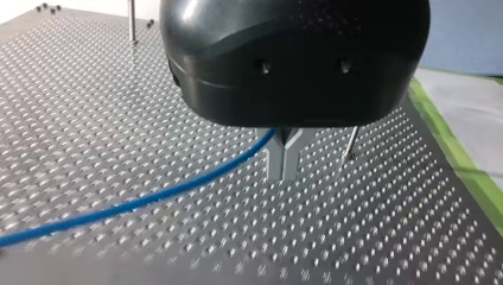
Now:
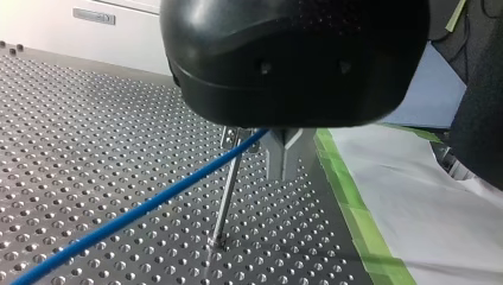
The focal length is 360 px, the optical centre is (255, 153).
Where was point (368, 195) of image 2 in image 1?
[457, 129]
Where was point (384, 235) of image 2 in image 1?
[472, 156]
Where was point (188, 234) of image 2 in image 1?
[327, 148]
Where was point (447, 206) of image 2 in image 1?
out of view
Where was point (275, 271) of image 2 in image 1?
[392, 172]
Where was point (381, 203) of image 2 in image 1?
[468, 135]
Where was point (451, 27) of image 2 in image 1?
out of view
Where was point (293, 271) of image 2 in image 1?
[404, 173]
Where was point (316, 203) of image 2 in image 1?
[415, 133]
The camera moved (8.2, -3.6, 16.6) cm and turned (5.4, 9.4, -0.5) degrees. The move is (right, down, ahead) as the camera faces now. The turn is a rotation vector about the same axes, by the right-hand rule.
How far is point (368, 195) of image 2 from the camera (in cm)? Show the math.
Same point in image 1: (457, 129)
Lens distortion: small
With the camera's turn undone = (457, 129) rotated by (-5.4, -9.4, 0.5) degrees = (385, 165)
Shift in y = 165 - 195 = -30 px
Pixels from centre = 165 - 153 = 12 px
Depth = (focal length * move down - pixels from centre * move ahead) / shift = (360 * (-3.6) - 12 * 16.6) / (-30) = (-1296 - 199.2) / (-30) = -1495.2 / (-30) = 49.8 cm
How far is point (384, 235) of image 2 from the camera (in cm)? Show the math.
Same point in image 1: (472, 156)
Lens distortion: small
With the camera's turn undone = (472, 156) rotated by (-5.4, -9.4, 0.5) degrees = (399, 190)
Shift in y = 190 - 235 = -45 px
Pixels from centre = 190 - 153 = 37 px
Depth = (focal length * move down - pixels from centre * move ahead) / shift = (360 * (-3.6) - 37 * 16.6) / (-45) = (-1296 - 614.2) / (-45) = -1910.2 / (-45) = 42.4 cm
